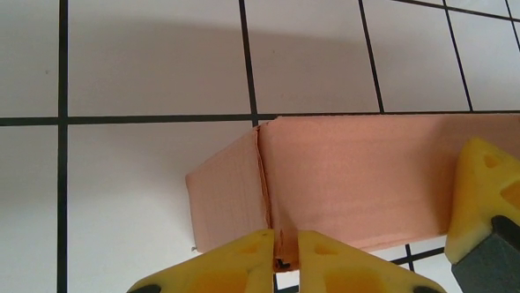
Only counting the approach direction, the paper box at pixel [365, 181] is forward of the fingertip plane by 1.8 centimeters.
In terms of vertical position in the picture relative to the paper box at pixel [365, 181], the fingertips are further down.
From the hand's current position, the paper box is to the right.
